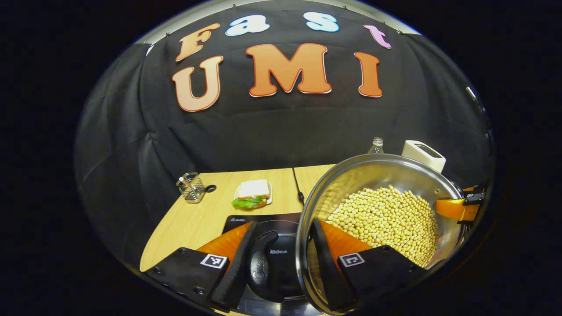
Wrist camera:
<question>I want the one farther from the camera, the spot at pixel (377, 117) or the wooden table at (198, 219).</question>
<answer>The spot at pixel (377, 117), by depth.</answer>
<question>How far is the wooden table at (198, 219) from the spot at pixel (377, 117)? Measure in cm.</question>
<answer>It comes to 74.8 cm.</answer>
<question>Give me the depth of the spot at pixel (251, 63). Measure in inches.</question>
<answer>The camera is 16.3 in from the spot at pixel (251, 63).</answer>
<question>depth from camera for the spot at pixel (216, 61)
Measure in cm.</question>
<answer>I'd estimate 39.0 cm.</answer>
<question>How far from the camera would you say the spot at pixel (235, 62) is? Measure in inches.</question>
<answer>Close to 16.1 in.</answer>
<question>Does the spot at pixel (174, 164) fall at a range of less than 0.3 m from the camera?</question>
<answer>no</answer>
